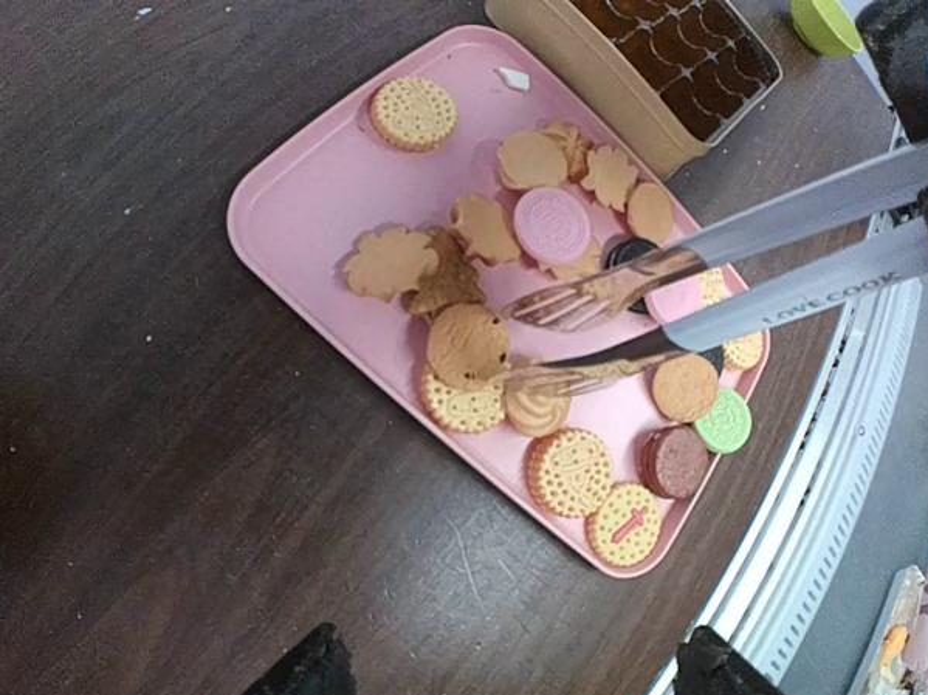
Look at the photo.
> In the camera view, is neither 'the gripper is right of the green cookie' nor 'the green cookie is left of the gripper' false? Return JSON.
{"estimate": "no"}
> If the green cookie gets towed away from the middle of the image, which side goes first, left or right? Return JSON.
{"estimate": "right"}
